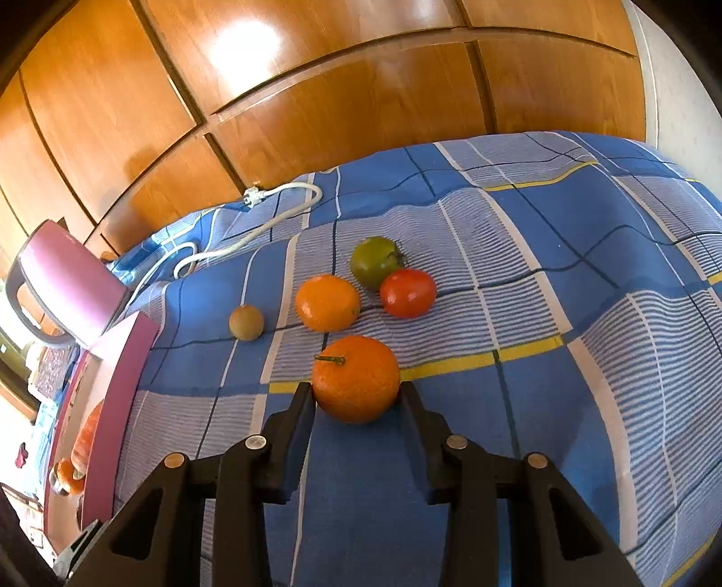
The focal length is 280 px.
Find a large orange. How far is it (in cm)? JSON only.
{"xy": [354, 375], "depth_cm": 10.6}
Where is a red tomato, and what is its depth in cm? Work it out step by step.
Pixel: (407, 292)
Edge pixels: (379, 293), (436, 293)
Apparent size = 436 − 379 = 57 px
Real size ≈ 3.1 cm
Distance = focal length × real size / apparent size = 280 × 3.1 / 57 = 15.2 cm
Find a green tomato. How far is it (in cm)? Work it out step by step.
Pixel: (377, 258)
Edge pixels: (355, 278), (395, 243)
Apparent size = √((395 − 355)² + (278 − 243)²) = 53 px
Real size ≈ 3.2 cm
Distance = focal length × real size / apparent size = 280 × 3.2 / 53 = 16.9 cm
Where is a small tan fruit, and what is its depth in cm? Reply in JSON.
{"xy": [247, 319], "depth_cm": 18.3}
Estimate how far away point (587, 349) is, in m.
0.095
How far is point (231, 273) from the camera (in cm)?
24.0
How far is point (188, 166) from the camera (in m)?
0.342
